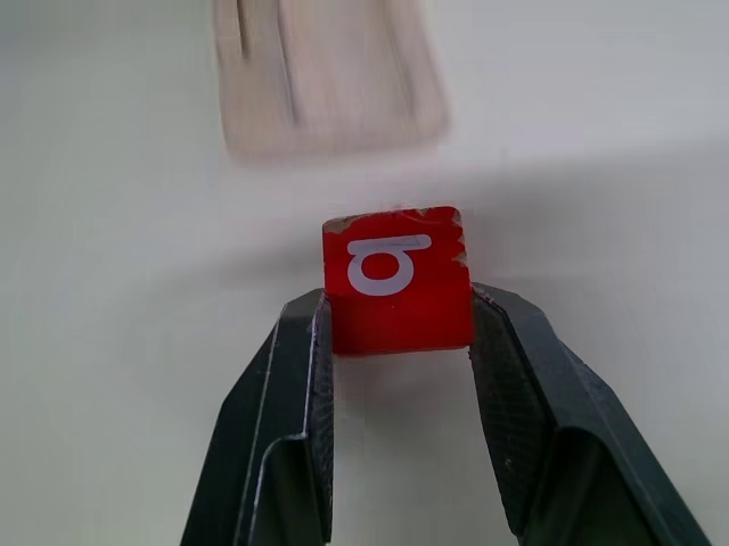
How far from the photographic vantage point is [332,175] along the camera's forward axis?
133 mm

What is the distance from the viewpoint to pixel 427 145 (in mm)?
138

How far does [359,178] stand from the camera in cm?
13.3

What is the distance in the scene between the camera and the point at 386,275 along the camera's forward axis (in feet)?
0.320

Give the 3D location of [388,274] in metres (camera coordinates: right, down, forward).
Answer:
(0.007, 0.000, 0.098)

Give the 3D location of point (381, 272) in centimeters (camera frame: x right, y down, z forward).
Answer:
(0.5, 0.0, 9.8)

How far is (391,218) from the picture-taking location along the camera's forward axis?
10.2cm

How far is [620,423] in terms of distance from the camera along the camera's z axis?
5.9cm

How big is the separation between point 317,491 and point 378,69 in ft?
0.425

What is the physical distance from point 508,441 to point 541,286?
0.184ft

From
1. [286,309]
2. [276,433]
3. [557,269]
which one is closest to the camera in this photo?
[276,433]

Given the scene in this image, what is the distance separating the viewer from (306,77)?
0.145 metres

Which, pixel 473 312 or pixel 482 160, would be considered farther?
pixel 482 160

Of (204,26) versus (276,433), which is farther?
(204,26)

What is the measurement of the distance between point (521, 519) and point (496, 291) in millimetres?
40

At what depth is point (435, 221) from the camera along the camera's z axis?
101 millimetres

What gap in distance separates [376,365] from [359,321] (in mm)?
17

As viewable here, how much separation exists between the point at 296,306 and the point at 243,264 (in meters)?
0.040

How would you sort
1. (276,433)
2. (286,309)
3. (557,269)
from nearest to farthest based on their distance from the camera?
(276,433), (286,309), (557,269)

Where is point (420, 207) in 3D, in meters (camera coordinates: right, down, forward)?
(0.018, -0.019, 0.129)

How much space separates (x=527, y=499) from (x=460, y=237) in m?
0.053

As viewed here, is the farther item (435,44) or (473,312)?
(435,44)

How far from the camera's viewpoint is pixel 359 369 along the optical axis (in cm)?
10.6
